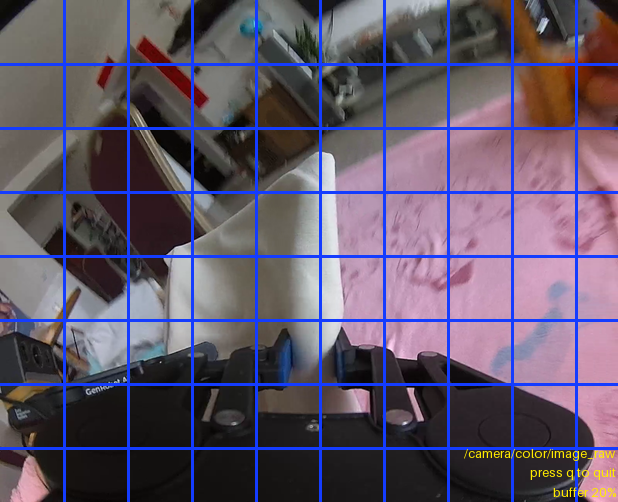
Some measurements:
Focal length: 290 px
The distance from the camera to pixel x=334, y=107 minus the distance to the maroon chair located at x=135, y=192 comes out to 147 cm.
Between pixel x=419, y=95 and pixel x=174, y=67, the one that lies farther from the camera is pixel x=174, y=67.
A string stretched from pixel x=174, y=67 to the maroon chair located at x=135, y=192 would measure 253 cm.
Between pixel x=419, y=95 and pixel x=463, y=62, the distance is 56 cm.
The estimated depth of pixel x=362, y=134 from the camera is 175 cm.
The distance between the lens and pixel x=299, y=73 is 187 cm.
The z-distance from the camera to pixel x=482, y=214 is 29 cm.
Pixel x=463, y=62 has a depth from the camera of 156 cm.
